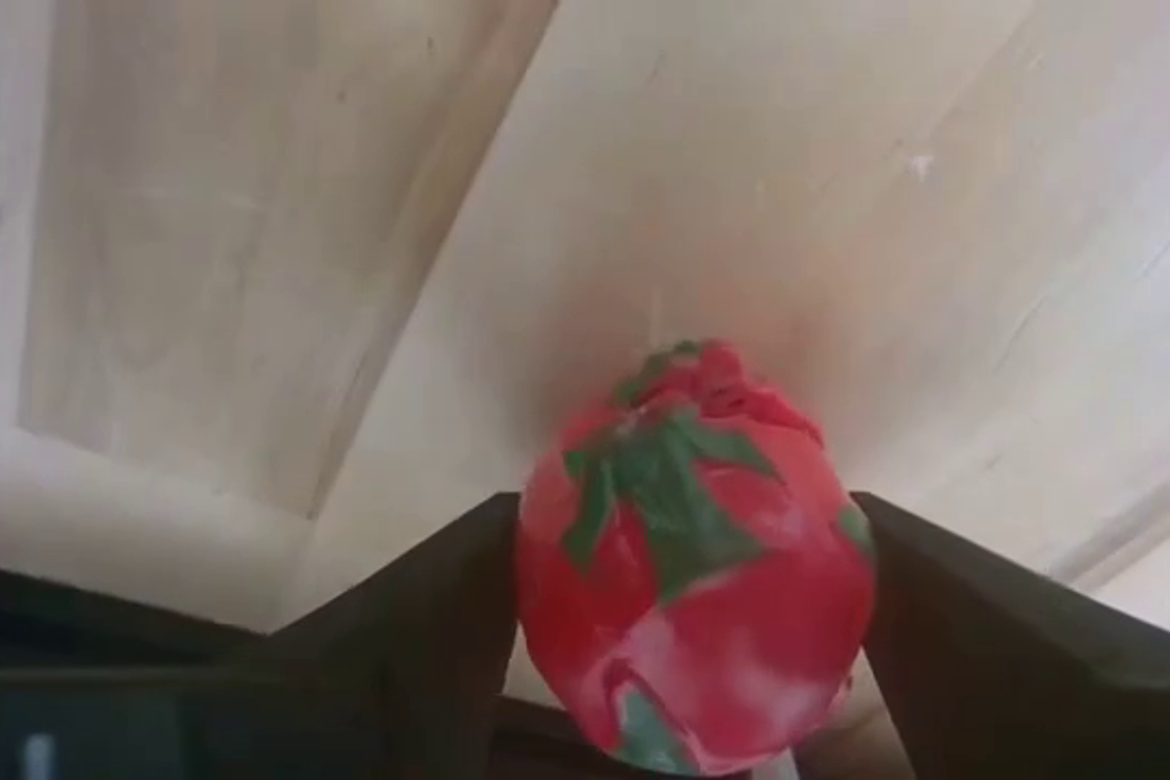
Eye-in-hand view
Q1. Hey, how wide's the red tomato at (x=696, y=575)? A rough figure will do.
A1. 42 mm.

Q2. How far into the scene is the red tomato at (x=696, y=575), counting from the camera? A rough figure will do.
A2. 74 mm.

